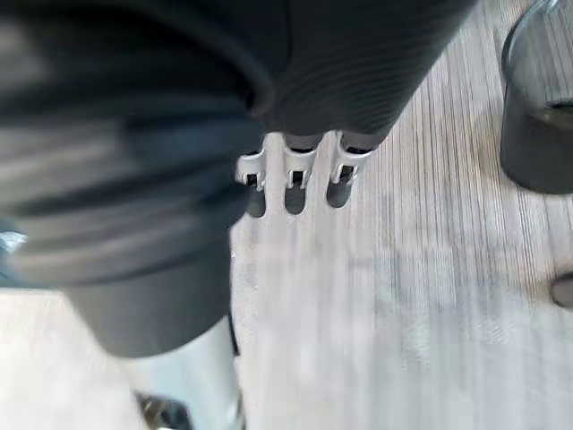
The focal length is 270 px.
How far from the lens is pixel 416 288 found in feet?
1.694

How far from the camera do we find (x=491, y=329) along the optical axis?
1.455 feet

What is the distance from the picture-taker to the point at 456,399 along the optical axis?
0.451 metres

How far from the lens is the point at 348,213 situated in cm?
62.0

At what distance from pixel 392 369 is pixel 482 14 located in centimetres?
73.9

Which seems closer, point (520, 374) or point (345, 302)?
point (520, 374)

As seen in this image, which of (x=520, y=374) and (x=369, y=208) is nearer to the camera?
(x=520, y=374)

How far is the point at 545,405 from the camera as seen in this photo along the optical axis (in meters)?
0.387

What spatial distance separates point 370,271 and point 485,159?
299 mm

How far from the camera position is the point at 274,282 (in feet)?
2.283

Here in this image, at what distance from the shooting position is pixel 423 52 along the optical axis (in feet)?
0.203

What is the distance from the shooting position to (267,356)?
2.185 feet

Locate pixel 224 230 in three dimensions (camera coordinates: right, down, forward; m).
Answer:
(-0.012, 0.001, 0.060)

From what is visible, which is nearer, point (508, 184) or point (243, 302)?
point (508, 184)

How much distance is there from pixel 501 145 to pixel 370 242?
0.281m

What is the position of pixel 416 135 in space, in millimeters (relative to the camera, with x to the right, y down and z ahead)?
(294, -194, 572)

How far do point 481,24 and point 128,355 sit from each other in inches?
31.35
